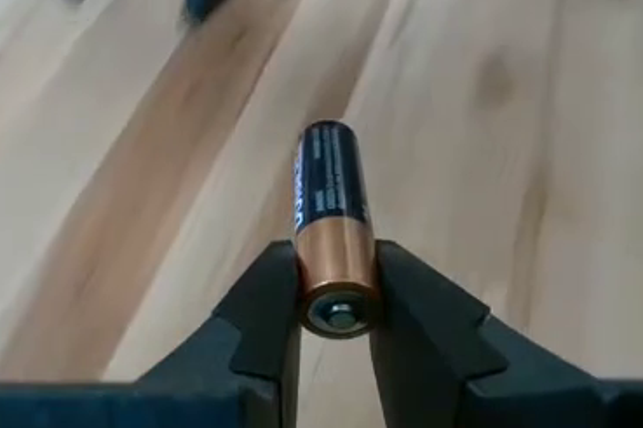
In reality, the copper-and-black cylindrical battery is 13 millimeters wide.
The camera sees the copper-and-black cylindrical battery at a depth of 98 millimeters.
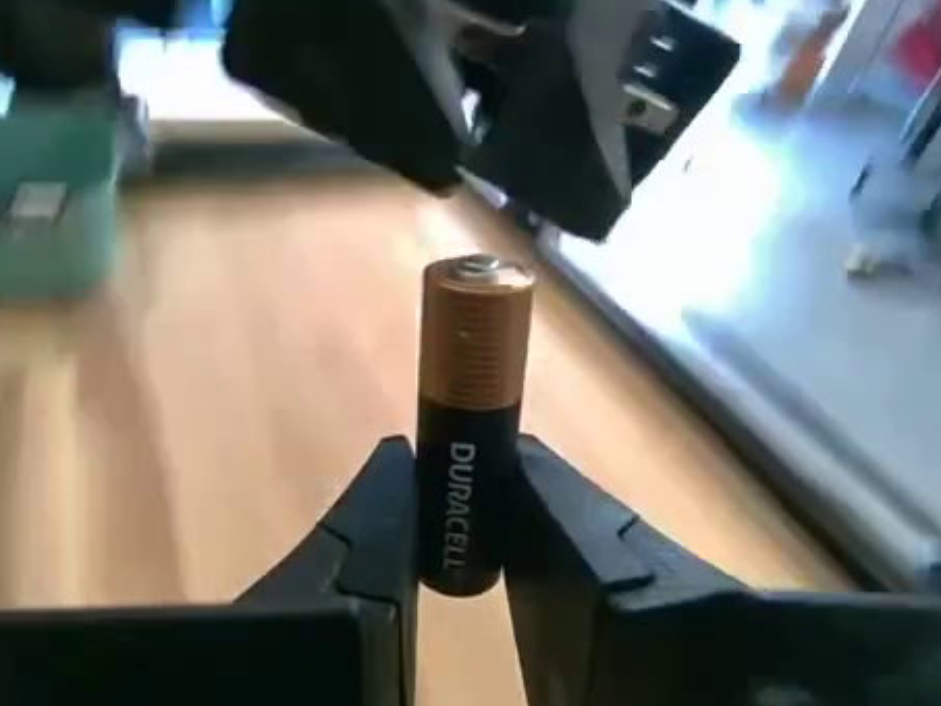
In reality, the single battery is 14 millimeters wide.
The camera sees the single battery at a depth of 91 millimeters.
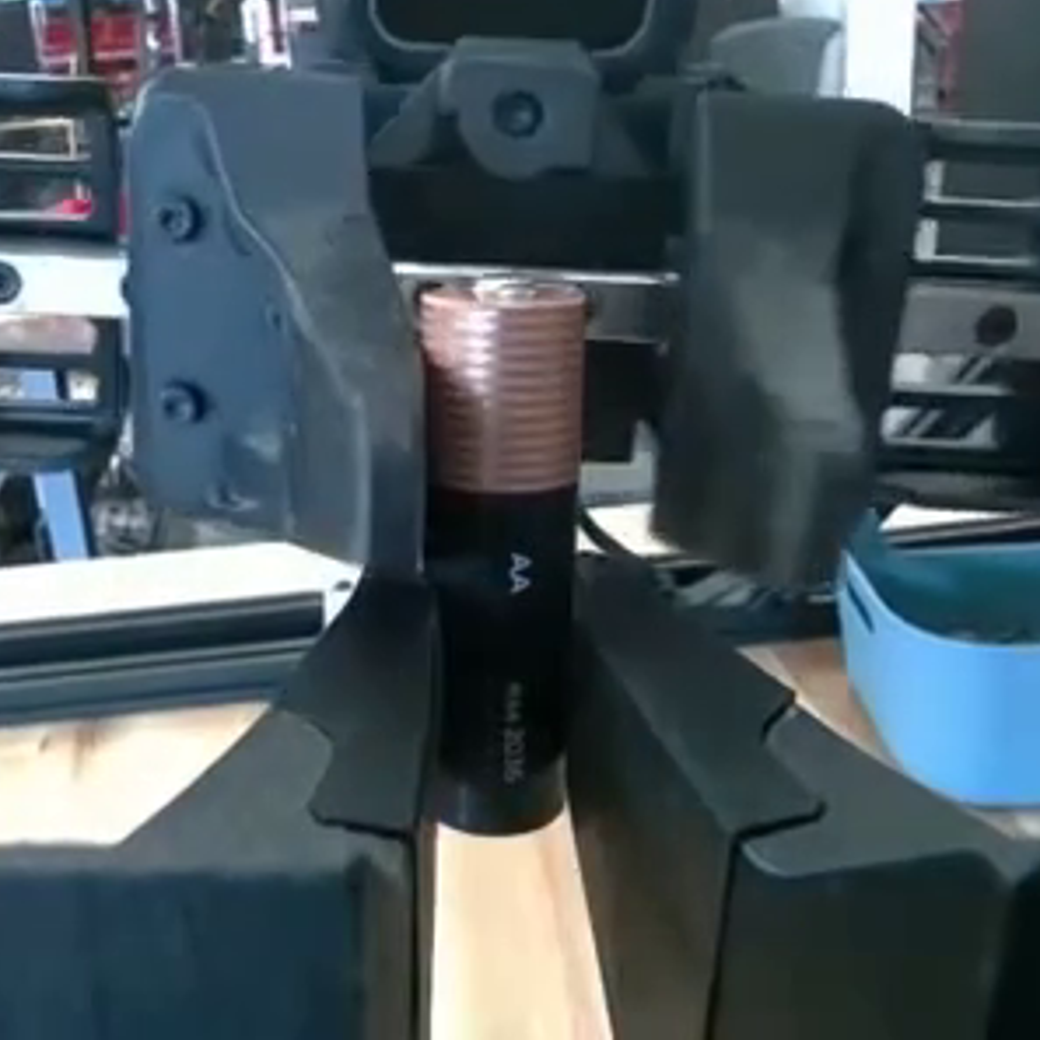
In reality, the upright copper-topped AA battery is 12 millimeters wide.
The camera sees the upright copper-topped AA battery at a depth of 91 millimeters.
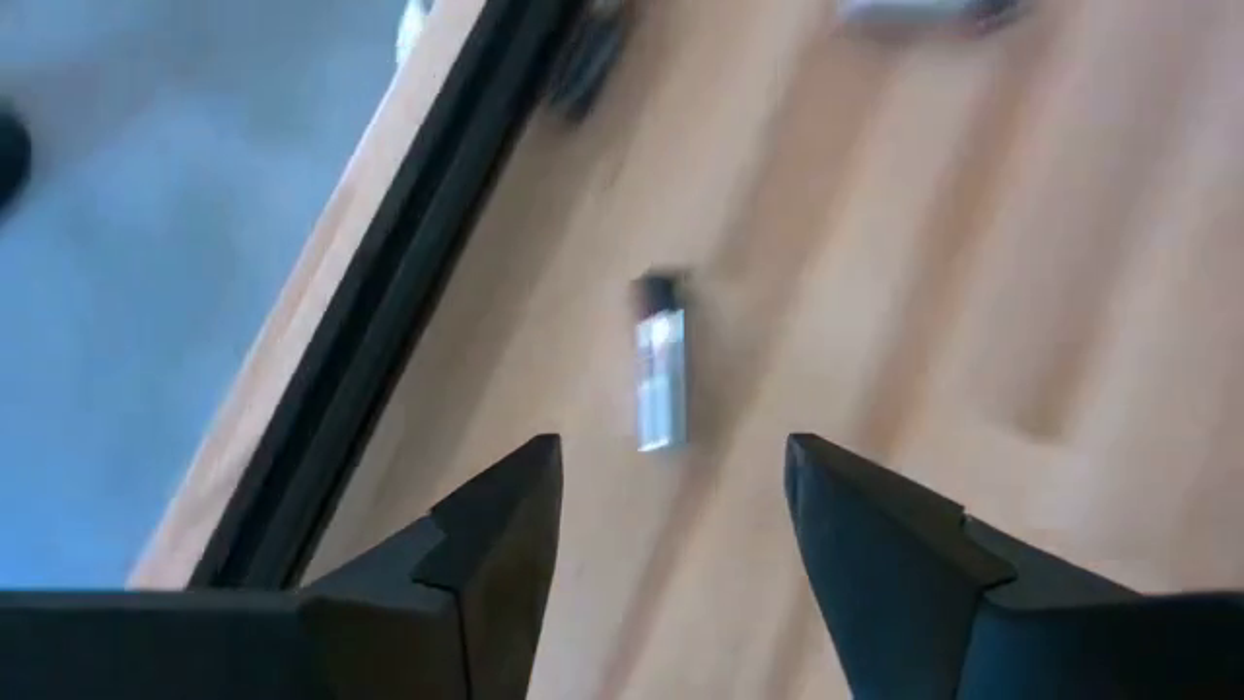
In reality, the silvery battery is 14 millimeters wide.
The camera sees the black frame rail at a depth of 171 millimeters.
